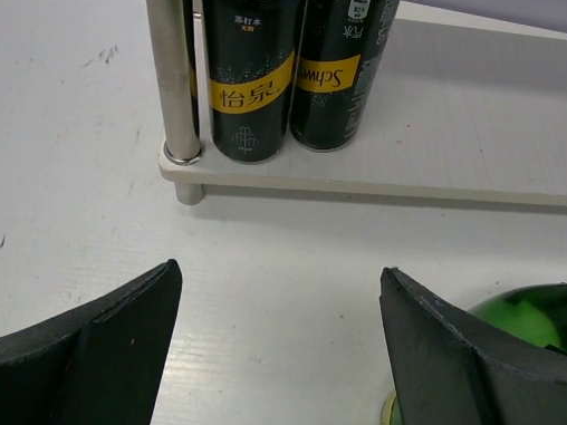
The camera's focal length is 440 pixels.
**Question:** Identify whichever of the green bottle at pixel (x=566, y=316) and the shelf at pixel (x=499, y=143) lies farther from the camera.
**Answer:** That's the shelf.

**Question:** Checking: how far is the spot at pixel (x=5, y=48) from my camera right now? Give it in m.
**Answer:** Close to 0.437 m.

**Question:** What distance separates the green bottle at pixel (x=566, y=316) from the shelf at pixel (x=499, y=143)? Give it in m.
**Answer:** approx 0.191 m

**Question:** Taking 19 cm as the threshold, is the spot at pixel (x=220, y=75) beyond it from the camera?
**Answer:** Yes

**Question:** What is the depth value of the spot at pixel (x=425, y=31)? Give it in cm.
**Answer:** Roughly 43.5 cm from the viewpoint.

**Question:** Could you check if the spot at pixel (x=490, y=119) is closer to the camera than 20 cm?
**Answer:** No

